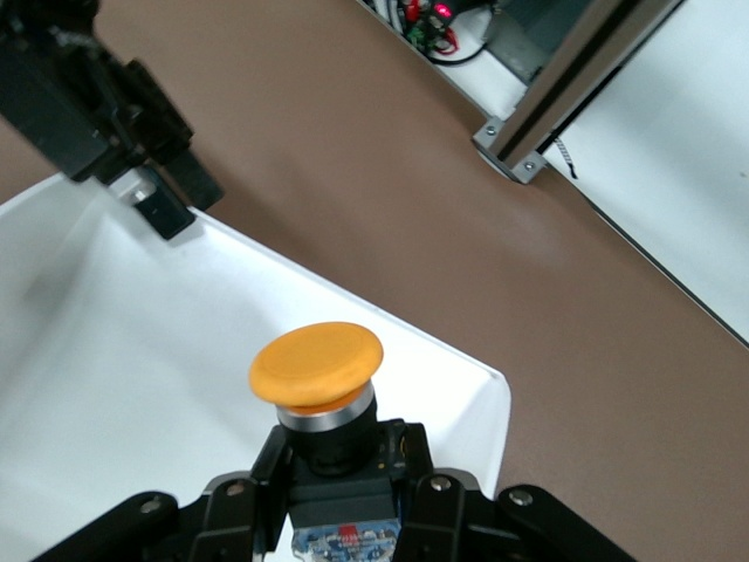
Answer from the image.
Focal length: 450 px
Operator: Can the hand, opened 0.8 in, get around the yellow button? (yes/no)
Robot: No.
